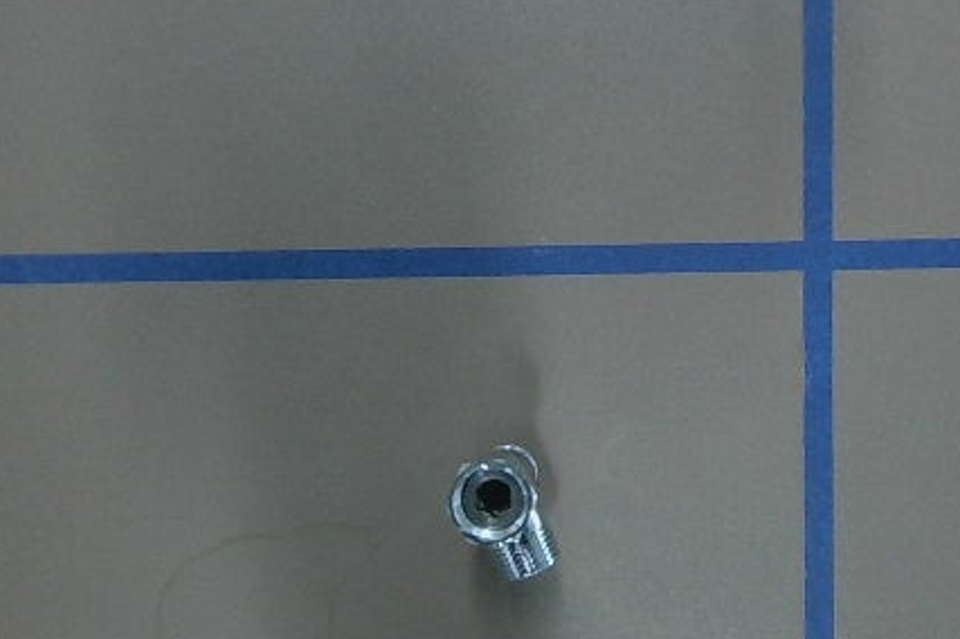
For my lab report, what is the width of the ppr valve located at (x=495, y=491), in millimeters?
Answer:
Maybe 23 millimeters.
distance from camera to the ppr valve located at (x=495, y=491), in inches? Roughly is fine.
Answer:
13 inches or so.
